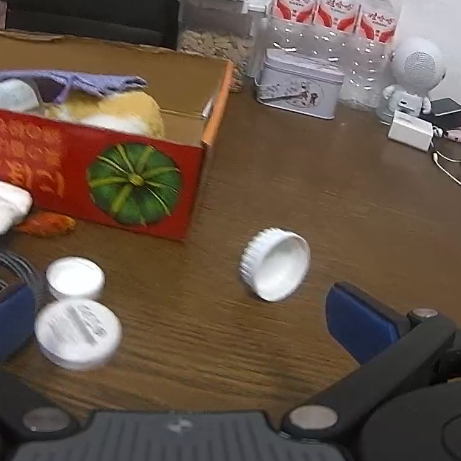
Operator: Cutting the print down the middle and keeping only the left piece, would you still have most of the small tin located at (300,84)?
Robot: no
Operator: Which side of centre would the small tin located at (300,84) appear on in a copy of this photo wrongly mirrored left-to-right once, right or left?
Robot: left
